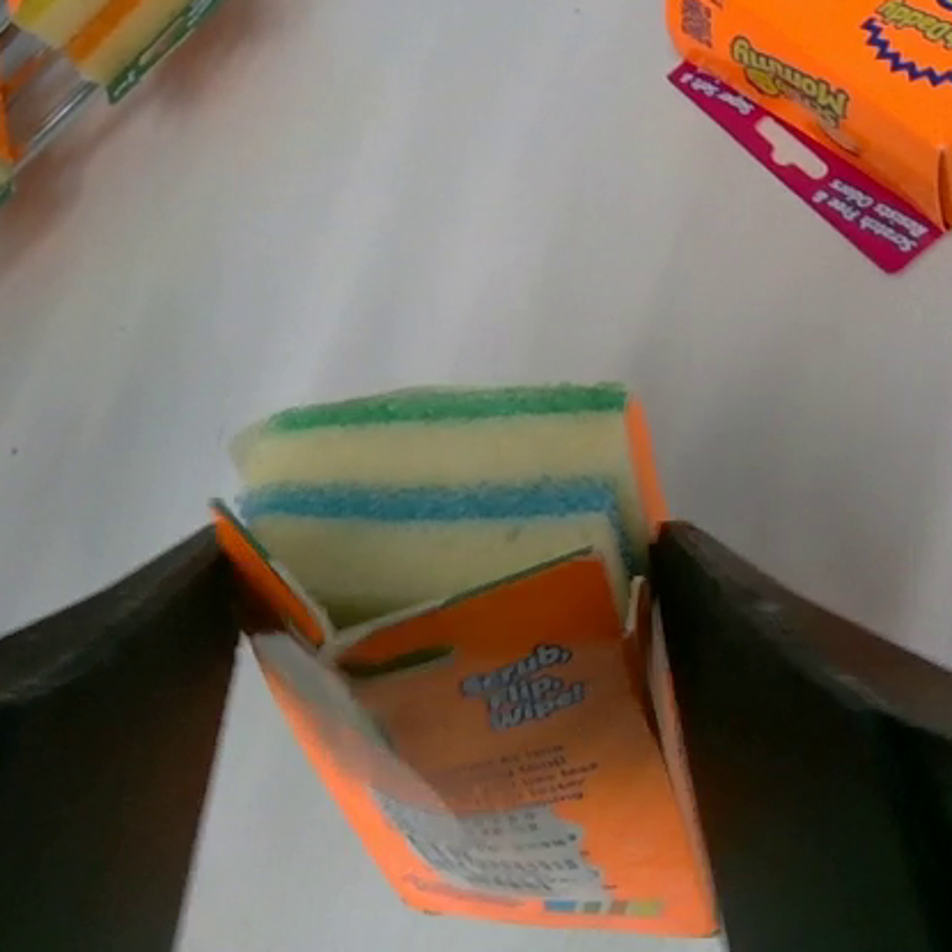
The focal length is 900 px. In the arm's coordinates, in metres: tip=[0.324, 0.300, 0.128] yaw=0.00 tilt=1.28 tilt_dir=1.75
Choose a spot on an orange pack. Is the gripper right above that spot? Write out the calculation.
Orange pack: pixel (934, 19)
Going straight down, the gripper lands at: (449, 544)
Error right in the image ≈ 0.090 m
Error up in the image ≈ 0.124 m
Image right, in the arm's axes = (cos(yaw), sin(yaw)) = (cos(0.00), sin(0.00)) = (1.000, 0.000)
Image up, in the arm's axes = (-sin(yaw), cos(yaw)) = (0.000, 1.000)
Move = error right × image right + error up × image up = 0.090 × (1.000, 0.000) + 0.124 × (0.000, 1.000) = (0.090, 0.124) m
New position = tip + move = (0.324, 0.300) + (0.090, 0.124) = (0.414, 0.424) m
Distance to move = √(0.090² + 0.124²) = 0.153 m
Lined up (within 0.02 m)? 0.153 ≥ 0.02, so no
